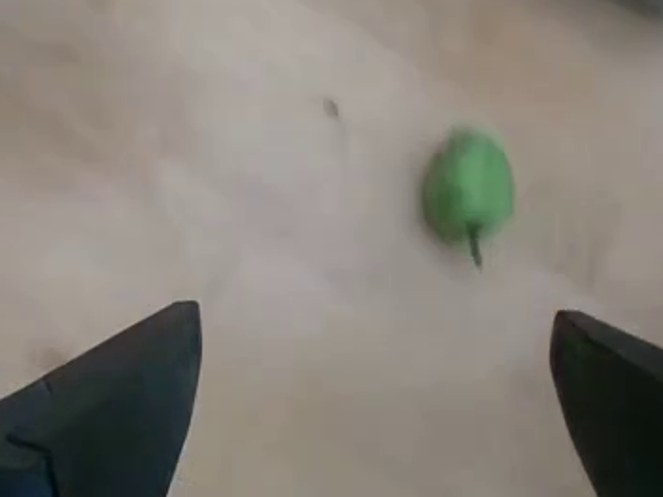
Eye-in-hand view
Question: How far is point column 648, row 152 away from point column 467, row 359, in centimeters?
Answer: 12.5 centimeters

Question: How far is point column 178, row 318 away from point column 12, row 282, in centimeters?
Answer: 13.3 centimeters

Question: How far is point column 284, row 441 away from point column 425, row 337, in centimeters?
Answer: 6.3 centimeters

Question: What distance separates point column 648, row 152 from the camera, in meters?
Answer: 0.264 meters

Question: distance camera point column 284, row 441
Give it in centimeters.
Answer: 21.3 centimeters

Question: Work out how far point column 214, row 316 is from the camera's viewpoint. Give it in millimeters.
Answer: 214 millimeters

